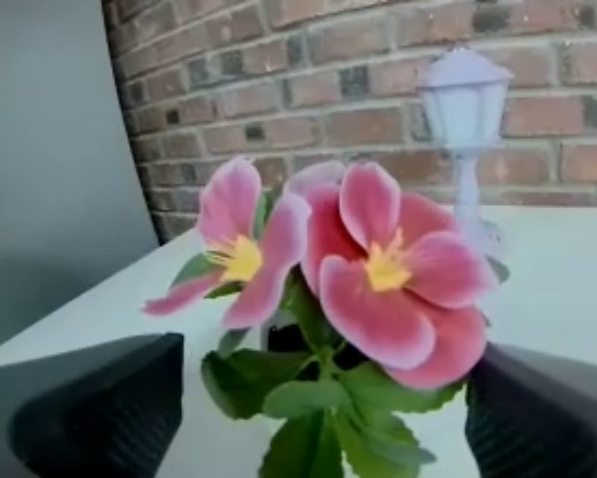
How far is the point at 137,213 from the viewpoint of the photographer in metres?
0.61

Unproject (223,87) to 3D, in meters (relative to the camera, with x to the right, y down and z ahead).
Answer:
(-0.126, -0.243, 0.490)

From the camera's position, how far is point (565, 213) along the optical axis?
0.32 m

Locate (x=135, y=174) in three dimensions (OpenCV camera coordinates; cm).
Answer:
(-31.8, -11.7, 59.4)

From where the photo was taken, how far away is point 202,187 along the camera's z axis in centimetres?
61.9

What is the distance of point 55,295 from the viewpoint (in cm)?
47.8

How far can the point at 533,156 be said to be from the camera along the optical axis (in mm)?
323

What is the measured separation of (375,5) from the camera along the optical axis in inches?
12.83

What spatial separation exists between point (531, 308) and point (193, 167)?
0.58m

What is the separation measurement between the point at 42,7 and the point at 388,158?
59.5 cm

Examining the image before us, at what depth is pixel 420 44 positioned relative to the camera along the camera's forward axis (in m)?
0.33

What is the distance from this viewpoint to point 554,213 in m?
0.32

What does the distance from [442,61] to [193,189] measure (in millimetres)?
532

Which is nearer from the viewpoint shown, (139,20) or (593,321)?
(593,321)

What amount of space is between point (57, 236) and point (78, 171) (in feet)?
0.37

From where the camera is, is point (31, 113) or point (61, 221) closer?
point (31, 113)

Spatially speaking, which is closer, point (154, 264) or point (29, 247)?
point (154, 264)
